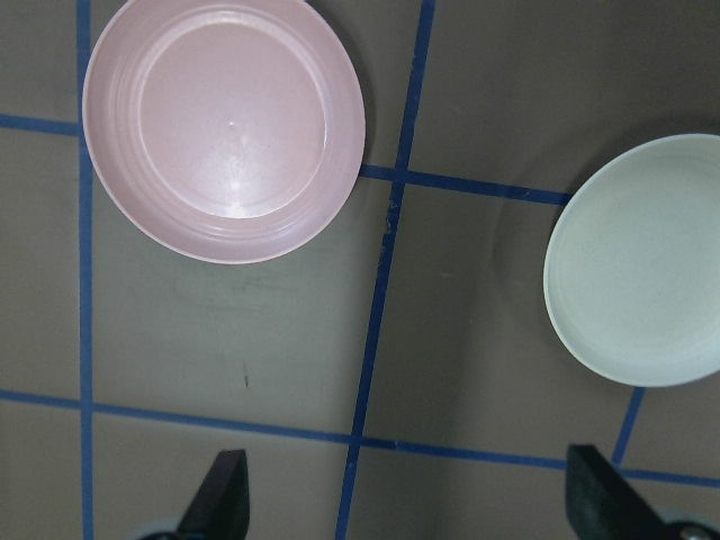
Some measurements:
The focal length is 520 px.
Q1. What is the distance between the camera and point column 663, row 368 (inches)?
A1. About 17.3in

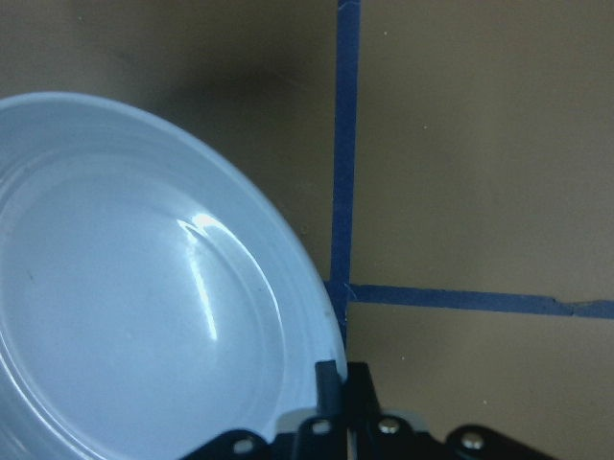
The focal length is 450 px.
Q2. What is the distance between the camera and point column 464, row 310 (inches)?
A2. About 8.9in

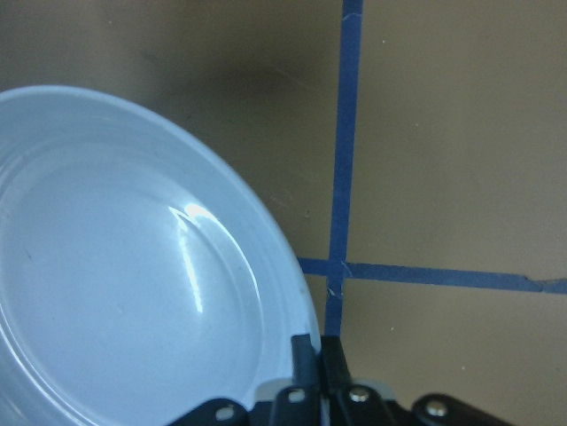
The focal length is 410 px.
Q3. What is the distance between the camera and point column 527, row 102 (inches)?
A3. About 8.2in

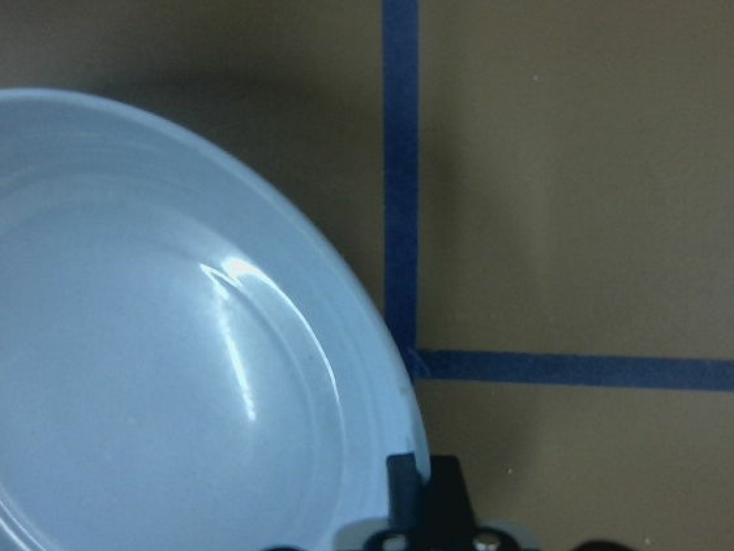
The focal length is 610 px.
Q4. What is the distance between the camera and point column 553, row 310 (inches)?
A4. About 7.3in

